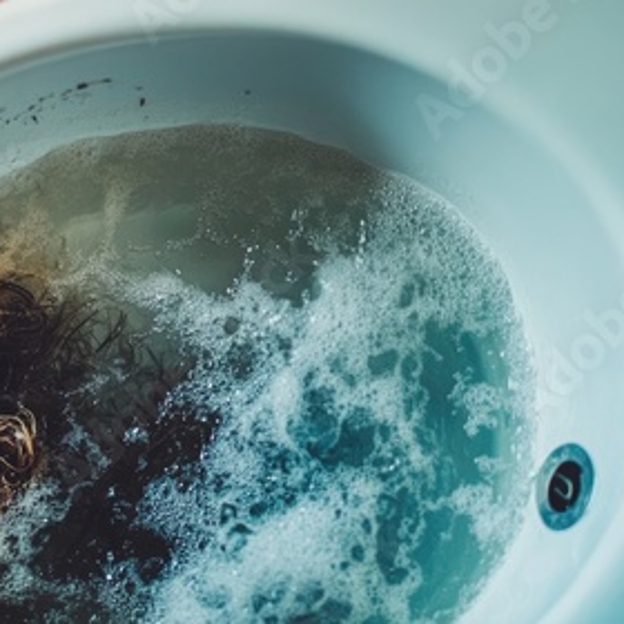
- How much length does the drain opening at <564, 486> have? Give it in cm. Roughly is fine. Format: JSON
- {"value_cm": 5}
